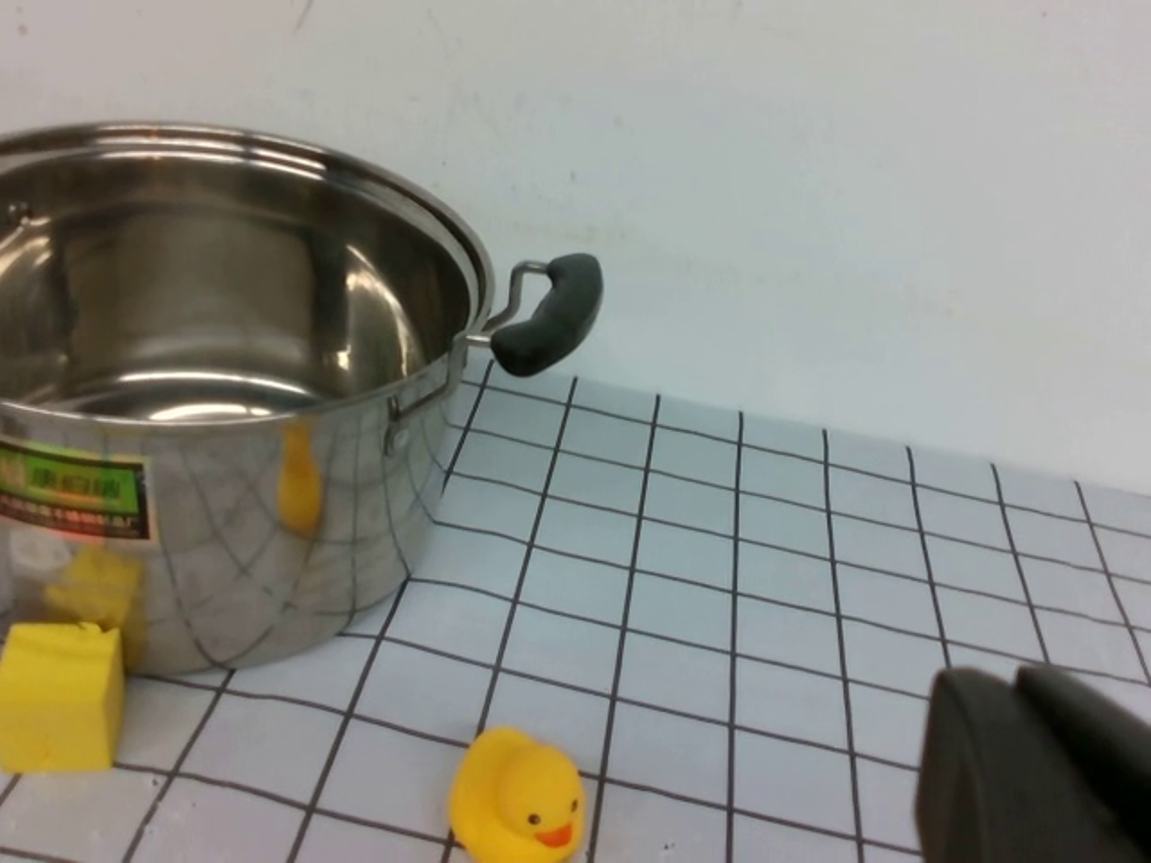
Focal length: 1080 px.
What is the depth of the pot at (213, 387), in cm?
37.9
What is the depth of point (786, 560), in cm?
42.3
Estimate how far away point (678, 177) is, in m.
0.449
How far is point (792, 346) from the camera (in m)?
0.488
